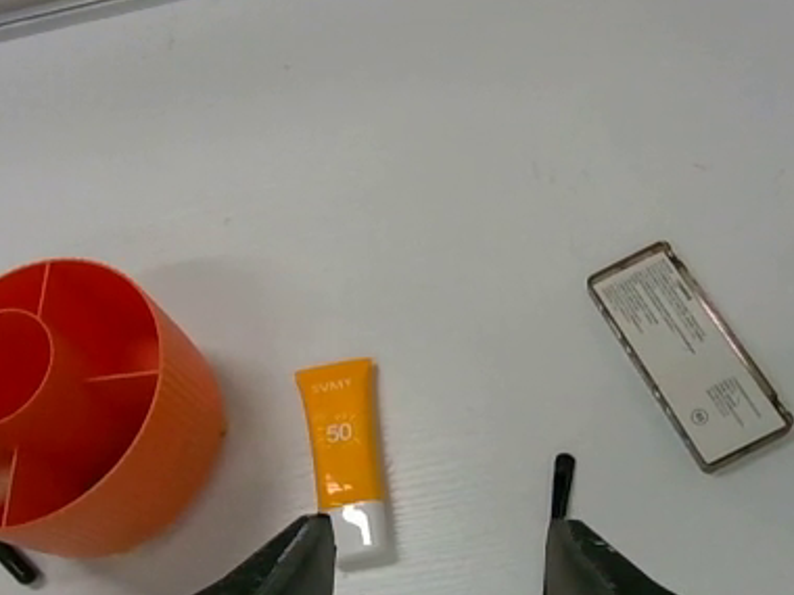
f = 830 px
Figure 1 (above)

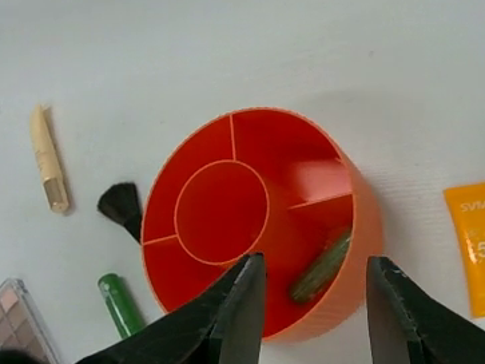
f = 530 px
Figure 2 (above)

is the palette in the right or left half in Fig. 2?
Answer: left
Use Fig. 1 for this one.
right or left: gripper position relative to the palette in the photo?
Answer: left
